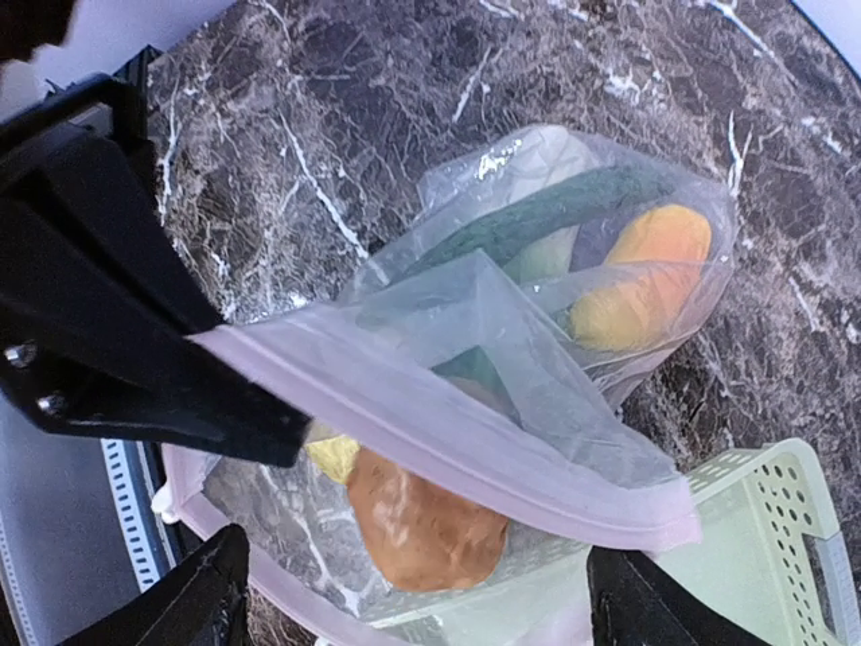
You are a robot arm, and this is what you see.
How much further along its pointing direction must the tool tip go to reach the level of the basket at (770, 555)?
Options: 2.8 in | 1.4 in
Answer: 2.8 in
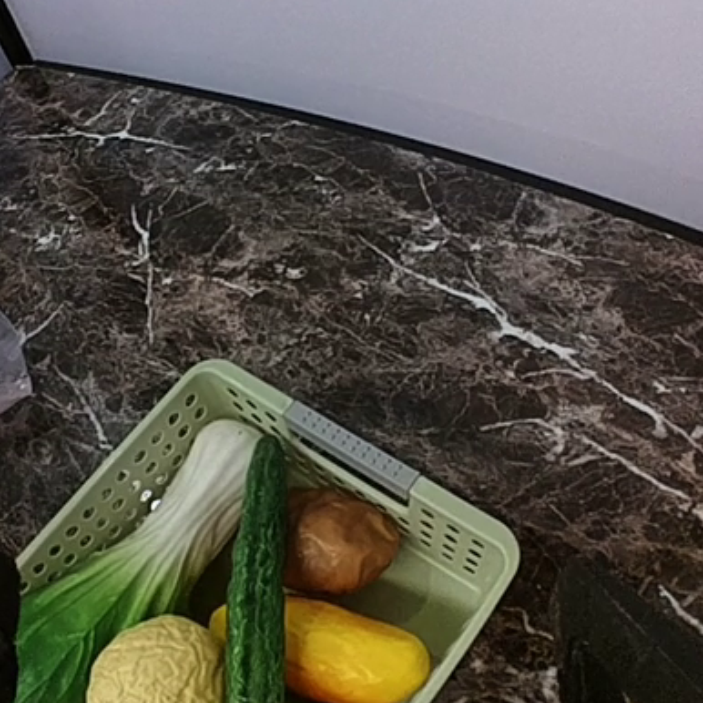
How much further along its pointing direction must the tool tip go to reach the level of the long green vegetable at (255, 636)?
Options: 2.0 in | 3.8 in | 1.1 in | 7.2 in
Answer: 3.8 in
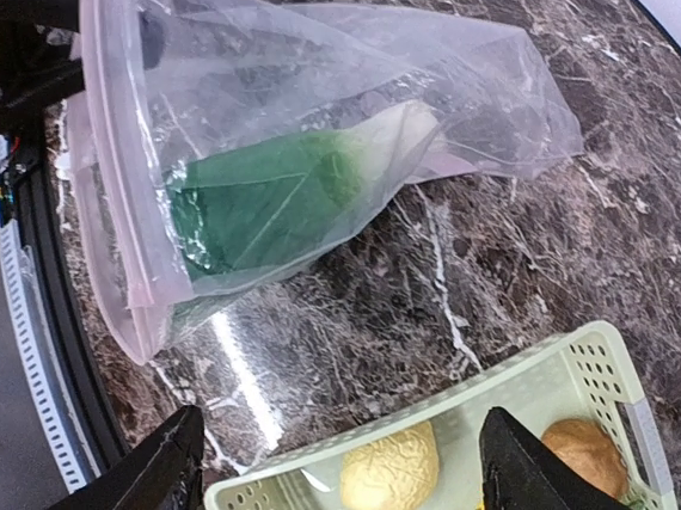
How much further along its pointing direction must the tool tip go to reach the level of the basket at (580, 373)?
Options: 2.9 in | 5.0 in
Answer: 5.0 in
